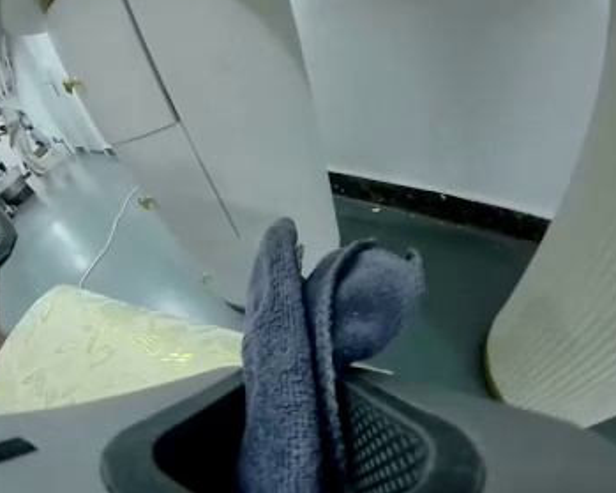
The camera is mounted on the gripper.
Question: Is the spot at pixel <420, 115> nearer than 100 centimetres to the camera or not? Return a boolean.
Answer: true

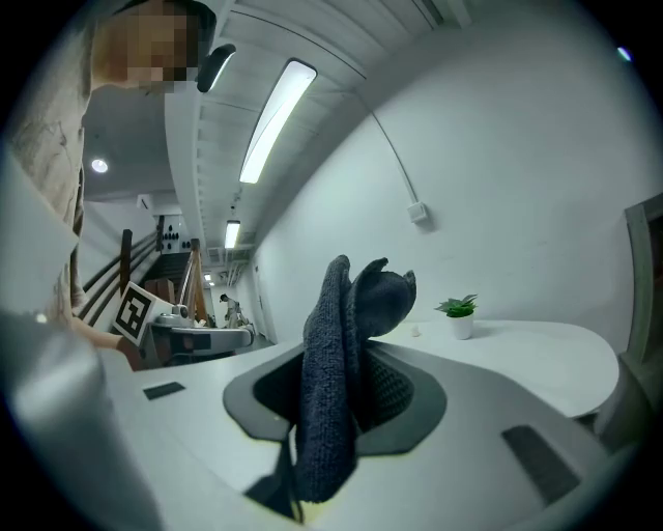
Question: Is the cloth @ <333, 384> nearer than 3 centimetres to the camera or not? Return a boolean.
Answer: false

